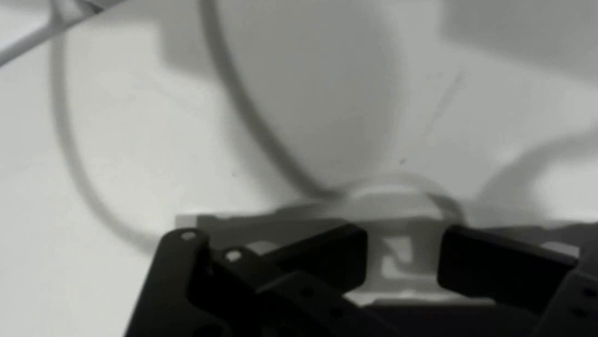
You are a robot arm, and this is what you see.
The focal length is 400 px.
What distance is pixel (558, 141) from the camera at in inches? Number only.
5.2
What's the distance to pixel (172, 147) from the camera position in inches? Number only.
5.9
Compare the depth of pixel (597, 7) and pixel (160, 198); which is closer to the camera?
pixel (597, 7)
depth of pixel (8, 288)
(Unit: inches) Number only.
6.6
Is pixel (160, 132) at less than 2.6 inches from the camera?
Nope
